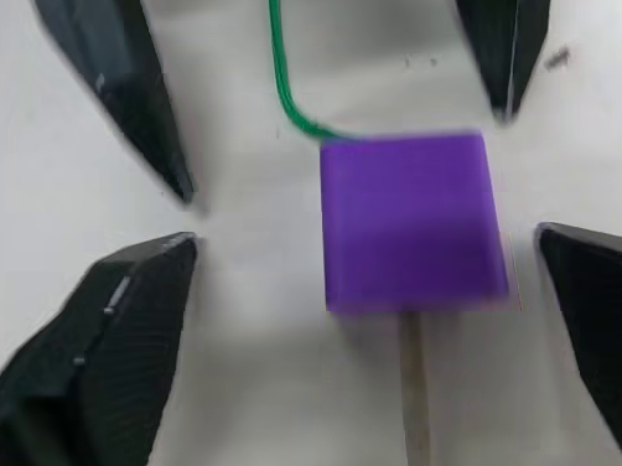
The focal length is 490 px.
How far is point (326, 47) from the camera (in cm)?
12.1
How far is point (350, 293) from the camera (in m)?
0.08
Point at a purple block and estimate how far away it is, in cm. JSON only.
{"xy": [409, 206], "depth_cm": 8.5}
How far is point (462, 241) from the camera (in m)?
0.08
